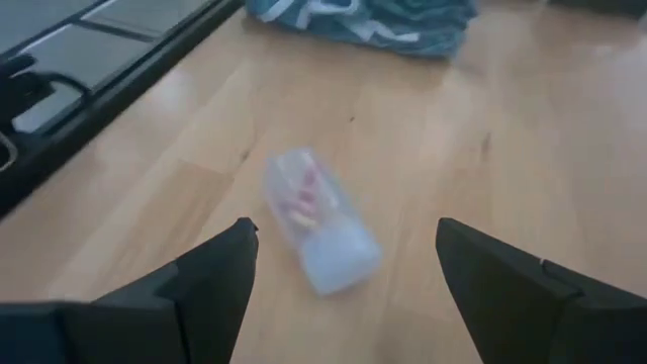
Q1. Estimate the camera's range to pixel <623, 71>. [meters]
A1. approx. 0.278m

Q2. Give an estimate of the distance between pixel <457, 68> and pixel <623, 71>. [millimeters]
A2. approx. 148mm

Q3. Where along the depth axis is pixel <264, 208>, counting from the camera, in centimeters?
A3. approx. 16.7cm

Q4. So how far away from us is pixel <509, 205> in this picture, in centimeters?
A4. approx. 17.8cm

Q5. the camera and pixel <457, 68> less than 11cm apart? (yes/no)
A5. no

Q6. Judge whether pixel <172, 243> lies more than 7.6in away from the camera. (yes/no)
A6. no

